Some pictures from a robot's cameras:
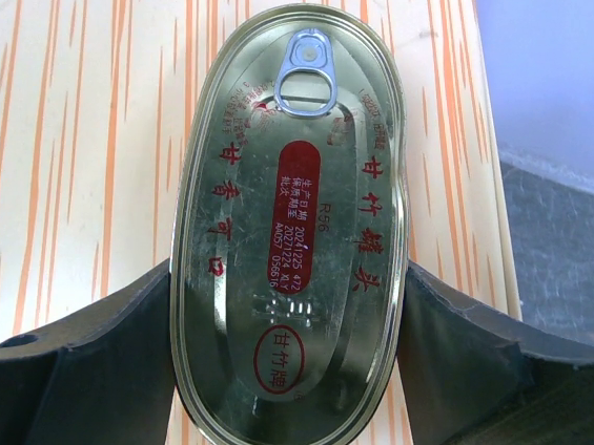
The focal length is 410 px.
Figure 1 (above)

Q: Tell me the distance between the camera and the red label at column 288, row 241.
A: 11.5 cm
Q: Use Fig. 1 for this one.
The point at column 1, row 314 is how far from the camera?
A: 15.5 cm
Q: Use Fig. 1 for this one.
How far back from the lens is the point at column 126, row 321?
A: 9.0 cm
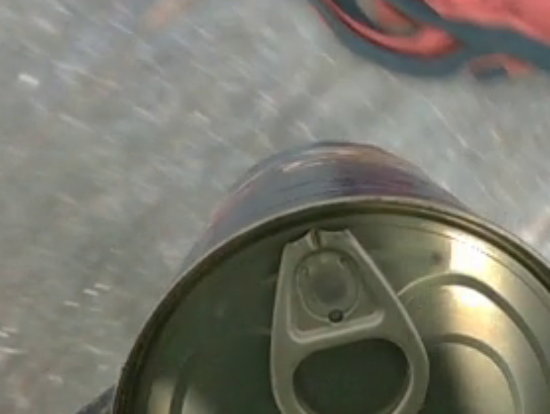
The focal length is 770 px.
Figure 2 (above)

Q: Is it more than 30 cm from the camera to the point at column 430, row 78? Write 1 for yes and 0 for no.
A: 1
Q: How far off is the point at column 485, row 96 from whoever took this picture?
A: 44.4 cm
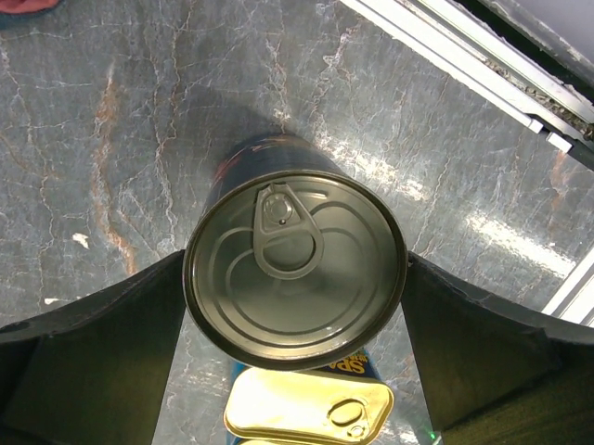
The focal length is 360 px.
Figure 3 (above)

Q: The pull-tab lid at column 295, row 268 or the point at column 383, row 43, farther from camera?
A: The point at column 383, row 43
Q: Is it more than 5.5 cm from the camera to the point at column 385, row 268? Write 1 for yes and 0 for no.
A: 1
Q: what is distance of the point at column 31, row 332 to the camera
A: 7.1 cm
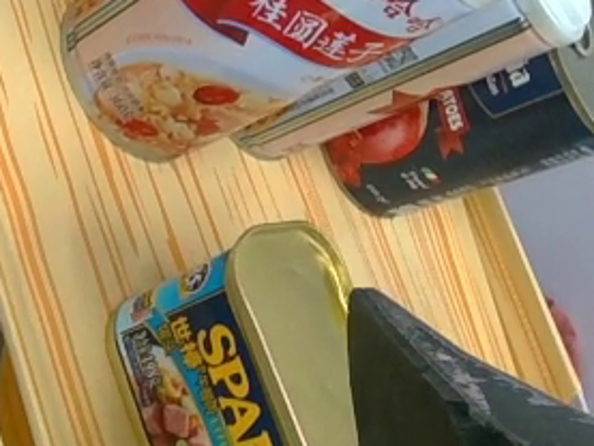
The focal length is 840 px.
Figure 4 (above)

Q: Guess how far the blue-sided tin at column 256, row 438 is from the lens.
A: 20.3 cm
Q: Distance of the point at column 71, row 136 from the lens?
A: 24.4 cm
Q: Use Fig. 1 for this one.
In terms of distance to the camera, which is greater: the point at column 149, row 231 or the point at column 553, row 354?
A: The point at column 149, row 231
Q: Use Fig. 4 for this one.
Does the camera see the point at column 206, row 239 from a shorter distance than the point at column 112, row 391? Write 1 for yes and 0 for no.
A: 0
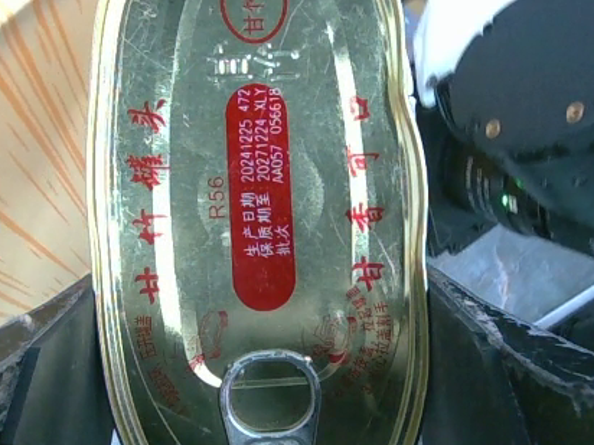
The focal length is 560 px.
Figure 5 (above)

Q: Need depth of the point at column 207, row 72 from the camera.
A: 11.7 cm
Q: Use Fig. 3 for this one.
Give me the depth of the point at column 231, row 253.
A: 11.6 cm
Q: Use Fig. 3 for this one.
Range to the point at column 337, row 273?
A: 12.3 cm
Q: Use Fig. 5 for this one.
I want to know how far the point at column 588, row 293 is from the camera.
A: 50.8 cm
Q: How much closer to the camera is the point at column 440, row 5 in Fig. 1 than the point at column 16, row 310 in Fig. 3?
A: 3.0 cm
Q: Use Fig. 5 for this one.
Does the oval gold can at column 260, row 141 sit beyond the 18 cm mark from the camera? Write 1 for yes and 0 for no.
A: 0
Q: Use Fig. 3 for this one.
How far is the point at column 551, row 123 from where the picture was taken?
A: 27.4 cm
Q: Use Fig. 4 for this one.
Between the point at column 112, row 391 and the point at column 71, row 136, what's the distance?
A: 7.7 cm
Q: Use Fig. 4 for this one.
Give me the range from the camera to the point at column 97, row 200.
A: 24.2 cm
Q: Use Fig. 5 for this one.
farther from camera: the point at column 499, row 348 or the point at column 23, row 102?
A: The point at column 23, row 102
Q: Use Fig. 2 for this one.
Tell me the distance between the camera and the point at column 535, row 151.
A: 43.5 cm
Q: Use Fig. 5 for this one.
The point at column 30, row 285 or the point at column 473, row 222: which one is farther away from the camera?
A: The point at column 30, row 285
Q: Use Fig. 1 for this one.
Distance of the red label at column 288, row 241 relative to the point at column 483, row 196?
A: 10.4 cm
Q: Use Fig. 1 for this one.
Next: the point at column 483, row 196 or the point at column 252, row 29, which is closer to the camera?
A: The point at column 252, row 29
